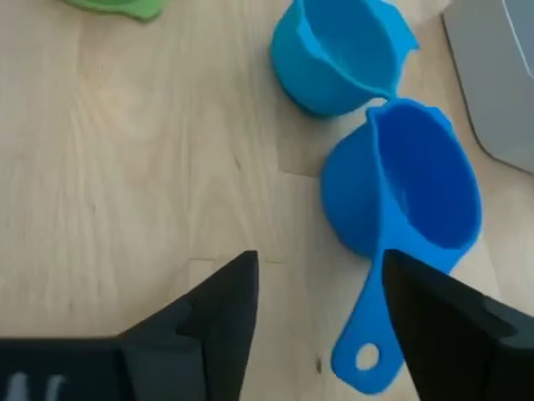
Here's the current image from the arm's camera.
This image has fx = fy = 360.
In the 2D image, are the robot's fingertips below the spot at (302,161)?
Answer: yes
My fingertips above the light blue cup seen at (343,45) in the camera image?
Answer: no
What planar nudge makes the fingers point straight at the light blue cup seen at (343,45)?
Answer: 1.0 in to the right, 2.7 in up
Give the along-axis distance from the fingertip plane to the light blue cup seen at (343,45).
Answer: 5.4 in
